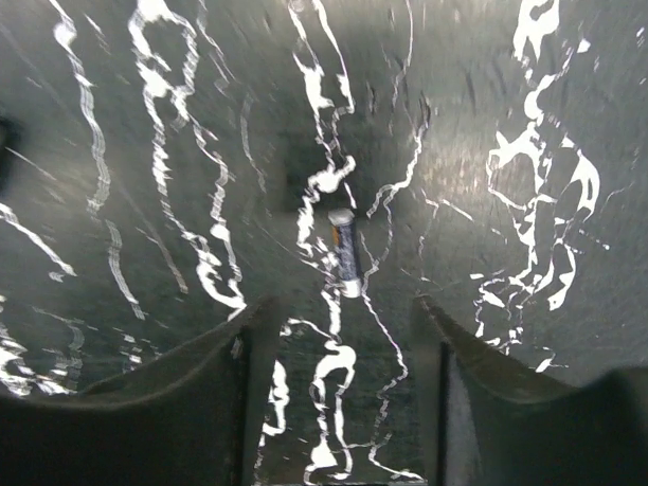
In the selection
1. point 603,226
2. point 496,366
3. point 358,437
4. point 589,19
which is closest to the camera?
point 496,366

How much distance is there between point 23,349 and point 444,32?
26.4cm

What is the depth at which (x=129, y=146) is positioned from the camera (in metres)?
0.21

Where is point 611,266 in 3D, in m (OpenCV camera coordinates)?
(0.142, 0.011, 0.213)

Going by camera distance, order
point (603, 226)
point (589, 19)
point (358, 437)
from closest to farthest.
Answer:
point (589, 19) → point (603, 226) → point (358, 437)

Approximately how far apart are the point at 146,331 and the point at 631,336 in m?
0.26

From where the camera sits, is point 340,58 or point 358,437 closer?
point 340,58

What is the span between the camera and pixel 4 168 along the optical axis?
8.54 inches

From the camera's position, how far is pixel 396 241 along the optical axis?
0.711 ft

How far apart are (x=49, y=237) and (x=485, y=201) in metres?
0.21

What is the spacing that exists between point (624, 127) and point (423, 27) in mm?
97

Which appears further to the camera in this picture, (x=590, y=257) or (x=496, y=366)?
(x=590, y=257)

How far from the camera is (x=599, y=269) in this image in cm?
21.4

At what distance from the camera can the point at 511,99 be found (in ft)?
0.61

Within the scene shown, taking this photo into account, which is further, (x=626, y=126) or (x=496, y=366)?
(x=626, y=126)

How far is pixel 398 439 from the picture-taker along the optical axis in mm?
270

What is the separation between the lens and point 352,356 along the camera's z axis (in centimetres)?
24.7

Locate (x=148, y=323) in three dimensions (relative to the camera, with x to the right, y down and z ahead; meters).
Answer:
(-0.090, 0.042, 0.247)

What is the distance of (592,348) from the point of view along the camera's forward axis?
0.23m

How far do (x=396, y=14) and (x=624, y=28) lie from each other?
9.1 cm

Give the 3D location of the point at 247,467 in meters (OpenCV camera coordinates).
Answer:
(-0.017, 0.052, 0.107)

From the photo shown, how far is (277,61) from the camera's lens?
188 millimetres

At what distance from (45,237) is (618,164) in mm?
268
